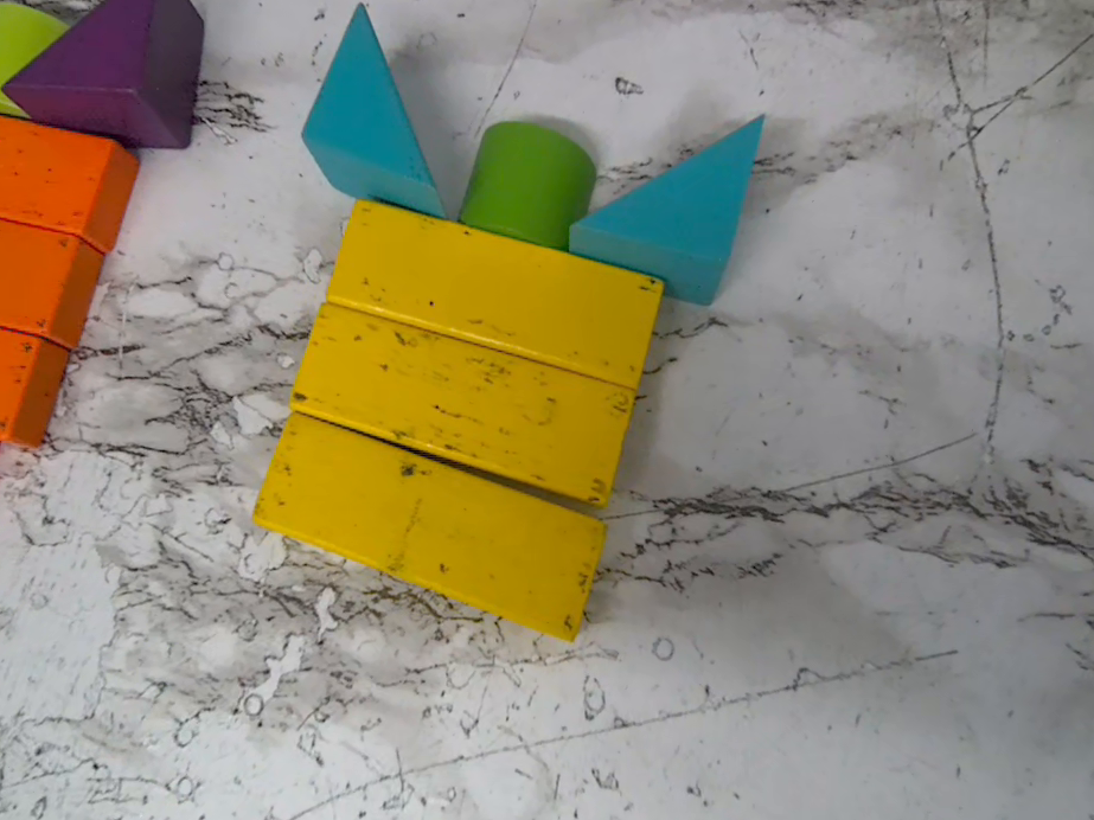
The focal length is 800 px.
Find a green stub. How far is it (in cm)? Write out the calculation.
Pixel: (532, 171)
Edge pixels: (515, 237), (547, 128)
Size in the image = sqrt((547 - 515)^2 + (237 - 128)^2) = 114 px
Actual size: about 3.1 cm
Distance = focal length * actual size / size in the image = 800 * 3.1 / 114 = 21.8 cm
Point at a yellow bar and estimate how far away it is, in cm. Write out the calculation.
Pixel: (383, 506)
Edge pixels: (272, 464), (591, 583)
Size in the image = sqrt((591 - 272)^2 + (583 - 464)^2) = 340 px
Actual size: about 9.0 cm
Distance = focal length * actual size / size in the image = 800 * 9.0 / 340 = 21.2 cm
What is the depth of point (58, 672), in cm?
22.5
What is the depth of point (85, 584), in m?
0.229
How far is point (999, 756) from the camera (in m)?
0.203
